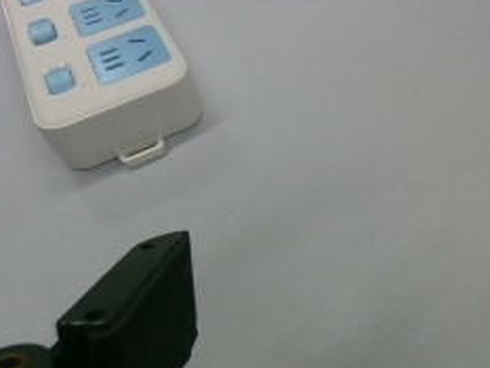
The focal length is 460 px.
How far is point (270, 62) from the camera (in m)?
0.251
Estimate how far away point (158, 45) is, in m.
0.215
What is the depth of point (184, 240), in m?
0.094
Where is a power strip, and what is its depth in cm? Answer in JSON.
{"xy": [110, 87], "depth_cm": 20.1}
